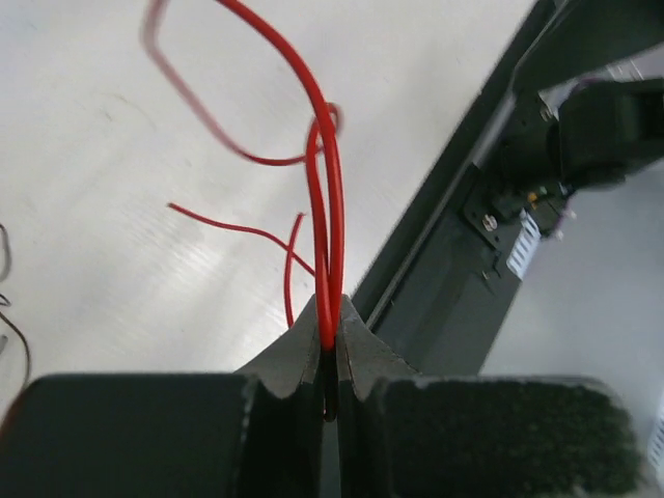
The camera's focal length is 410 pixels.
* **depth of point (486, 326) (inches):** 17
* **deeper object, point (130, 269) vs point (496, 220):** point (496, 220)
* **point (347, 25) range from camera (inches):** 15
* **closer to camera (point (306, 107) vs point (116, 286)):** point (116, 286)
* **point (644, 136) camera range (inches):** 12
